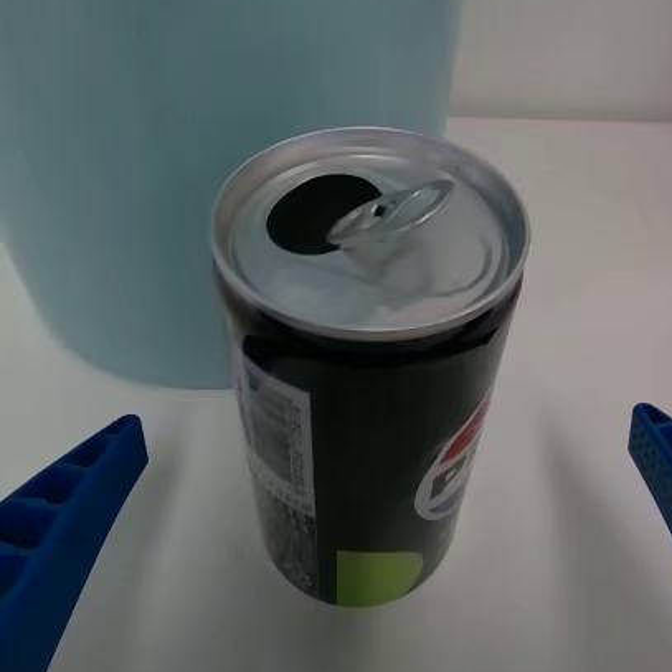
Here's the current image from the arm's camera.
Does the aluminum can fit in 1 in of space side to side? True or false? Answer: false
